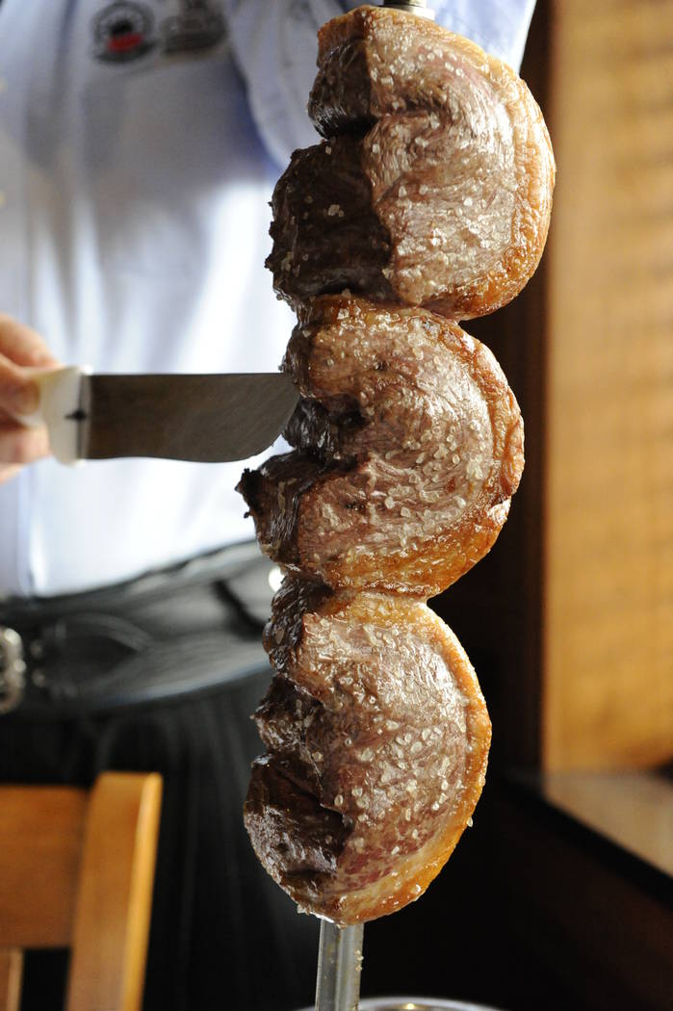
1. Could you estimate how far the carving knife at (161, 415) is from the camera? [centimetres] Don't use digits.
Sixty-six centimetres.
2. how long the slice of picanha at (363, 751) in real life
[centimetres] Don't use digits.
Thirteen centimetres.
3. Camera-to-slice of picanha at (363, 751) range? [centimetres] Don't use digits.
Sixty-one centimetres.
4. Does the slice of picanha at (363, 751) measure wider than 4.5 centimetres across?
Yep.
